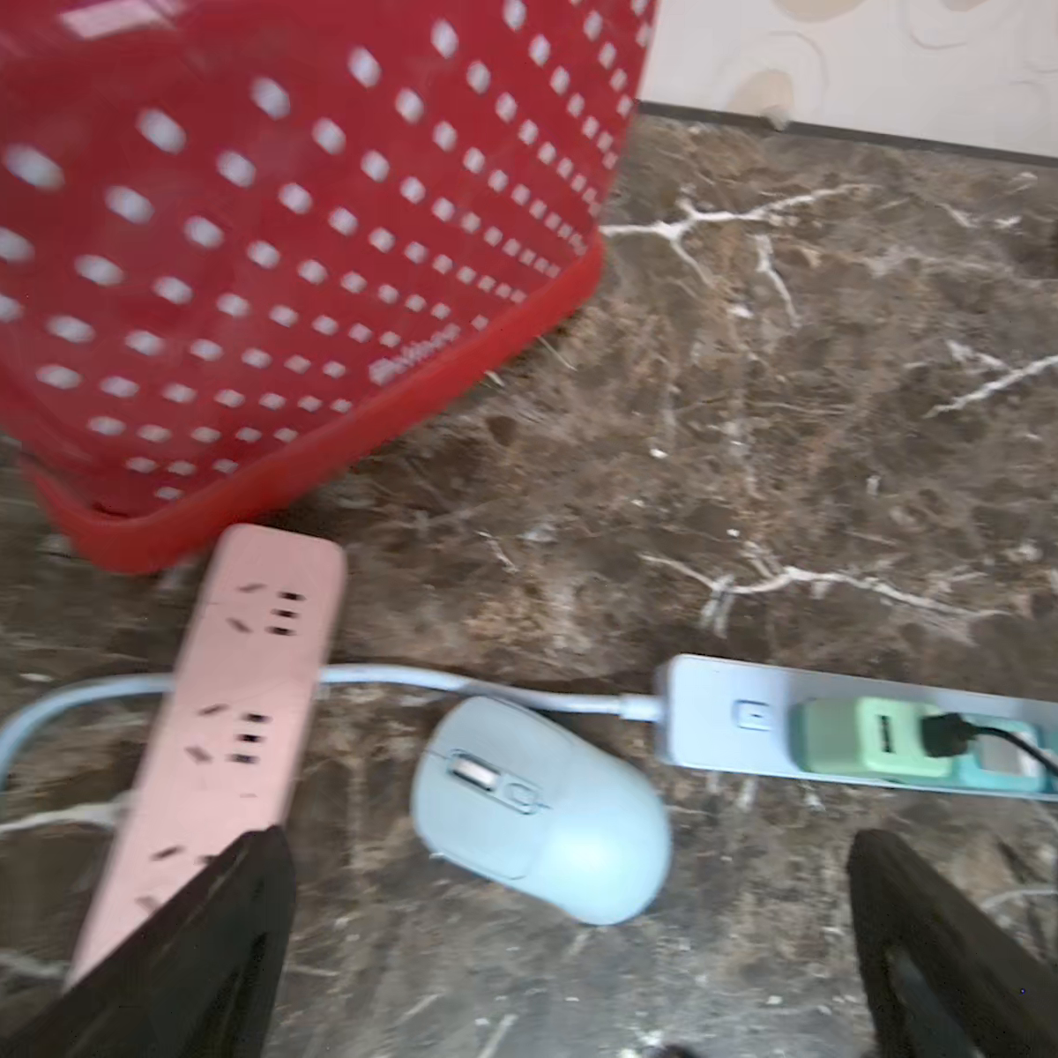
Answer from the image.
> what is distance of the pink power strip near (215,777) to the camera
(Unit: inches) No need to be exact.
8
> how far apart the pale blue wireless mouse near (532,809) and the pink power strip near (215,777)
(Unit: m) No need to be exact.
0.11
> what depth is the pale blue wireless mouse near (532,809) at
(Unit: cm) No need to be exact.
22
